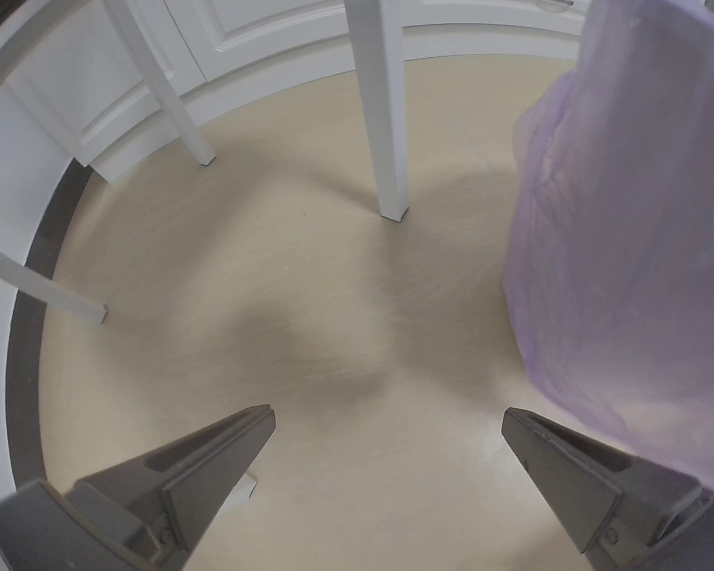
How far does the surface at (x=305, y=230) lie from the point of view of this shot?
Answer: 300mm
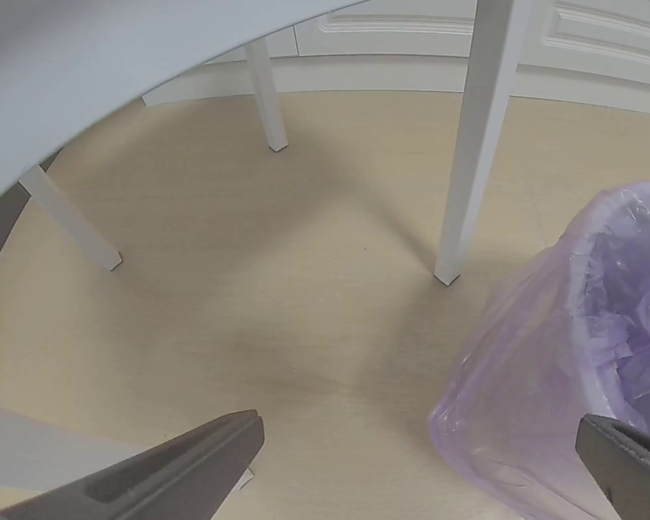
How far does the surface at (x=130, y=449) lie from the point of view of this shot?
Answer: 378mm
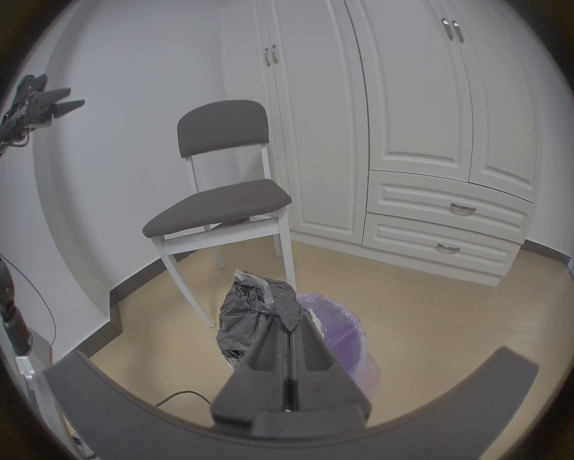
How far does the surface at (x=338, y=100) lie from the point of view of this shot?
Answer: 485mm
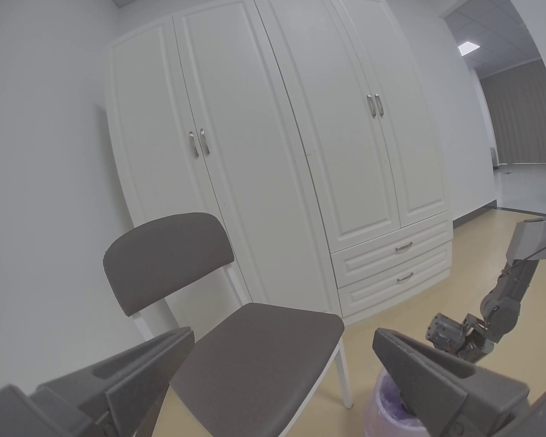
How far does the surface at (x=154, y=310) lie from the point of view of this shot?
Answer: 946mm
